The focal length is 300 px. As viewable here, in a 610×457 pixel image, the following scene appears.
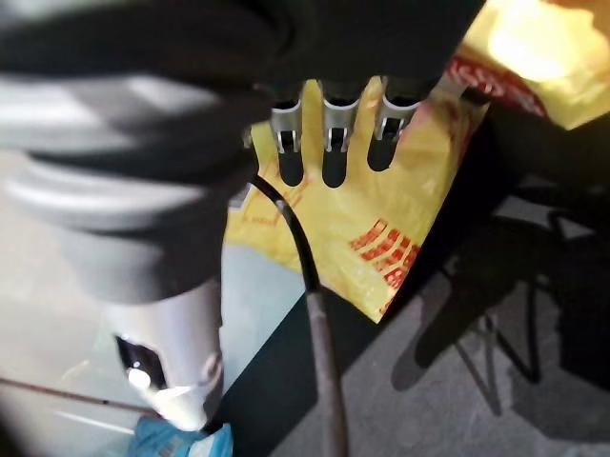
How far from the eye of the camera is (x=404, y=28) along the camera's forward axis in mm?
64

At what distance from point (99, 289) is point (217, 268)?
0.024m

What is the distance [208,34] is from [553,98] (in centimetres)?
17.8

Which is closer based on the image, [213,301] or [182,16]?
[182,16]

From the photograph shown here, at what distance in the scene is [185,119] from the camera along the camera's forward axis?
4.6cm

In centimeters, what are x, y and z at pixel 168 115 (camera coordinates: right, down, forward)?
(-1.8, -1.9, 4.5)

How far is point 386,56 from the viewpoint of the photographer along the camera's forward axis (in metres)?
0.072

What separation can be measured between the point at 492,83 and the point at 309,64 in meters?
0.160

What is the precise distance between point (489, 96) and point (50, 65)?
0.254 meters

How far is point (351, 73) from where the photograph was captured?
7.8cm

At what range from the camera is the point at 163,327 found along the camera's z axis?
0.070 m

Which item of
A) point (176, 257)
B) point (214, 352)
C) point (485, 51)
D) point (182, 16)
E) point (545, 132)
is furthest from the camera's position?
point (545, 132)

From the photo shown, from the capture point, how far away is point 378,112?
0.454 ft

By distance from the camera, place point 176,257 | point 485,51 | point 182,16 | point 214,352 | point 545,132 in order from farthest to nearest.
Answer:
point 545,132 → point 485,51 → point 214,352 → point 176,257 → point 182,16

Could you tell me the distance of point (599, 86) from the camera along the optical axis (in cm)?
13.3

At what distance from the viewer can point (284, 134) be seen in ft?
0.499

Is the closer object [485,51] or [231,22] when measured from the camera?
[231,22]

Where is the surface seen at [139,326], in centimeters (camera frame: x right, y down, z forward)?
(-3.5, 1.9, 6.9)

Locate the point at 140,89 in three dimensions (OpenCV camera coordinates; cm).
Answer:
(-2.1, -2.2, 4.3)

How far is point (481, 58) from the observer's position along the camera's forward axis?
0.502 ft

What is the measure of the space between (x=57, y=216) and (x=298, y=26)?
0.182 ft

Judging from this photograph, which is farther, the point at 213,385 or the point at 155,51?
the point at 213,385
